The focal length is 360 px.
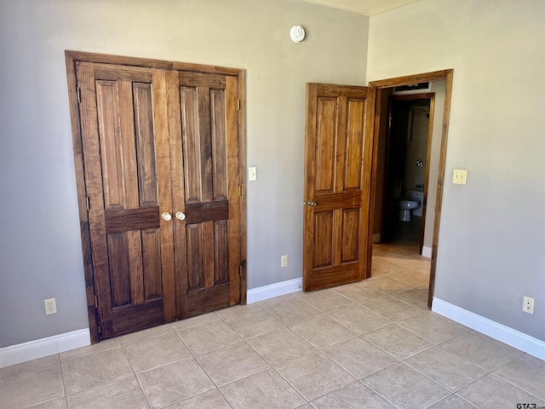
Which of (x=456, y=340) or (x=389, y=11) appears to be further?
(x=389, y=11)

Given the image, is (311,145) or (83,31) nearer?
(83,31)

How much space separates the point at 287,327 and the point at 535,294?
6.07 ft

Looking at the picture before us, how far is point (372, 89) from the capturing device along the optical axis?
3656 mm

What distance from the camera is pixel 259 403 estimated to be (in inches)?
83.0

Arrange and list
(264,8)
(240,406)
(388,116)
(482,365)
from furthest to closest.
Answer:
(388,116) → (264,8) → (482,365) → (240,406)

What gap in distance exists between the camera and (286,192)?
3.49m

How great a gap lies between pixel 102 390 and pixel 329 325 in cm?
173

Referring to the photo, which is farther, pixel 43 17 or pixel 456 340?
pixel 456 340

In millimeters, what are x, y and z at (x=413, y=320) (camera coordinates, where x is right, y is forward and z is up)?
(1220, 3104, -1006)

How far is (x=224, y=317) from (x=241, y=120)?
5.65 ft

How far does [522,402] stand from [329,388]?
1.13 metres

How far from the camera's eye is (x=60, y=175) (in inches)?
96.9

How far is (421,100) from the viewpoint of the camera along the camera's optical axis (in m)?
6.62

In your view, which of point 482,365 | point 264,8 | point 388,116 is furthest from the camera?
point 388,116

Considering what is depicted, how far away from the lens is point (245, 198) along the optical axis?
324cm

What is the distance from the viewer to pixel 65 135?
244 cm

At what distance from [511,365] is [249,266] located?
84.2 inches

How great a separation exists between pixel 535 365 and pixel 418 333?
766mm

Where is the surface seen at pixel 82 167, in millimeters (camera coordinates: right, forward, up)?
(-1331, 2508, 259)

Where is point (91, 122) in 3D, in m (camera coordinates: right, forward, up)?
(-1.27, 2.51, 0.57)

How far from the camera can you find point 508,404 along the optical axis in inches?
83.2

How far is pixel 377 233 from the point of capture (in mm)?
5395
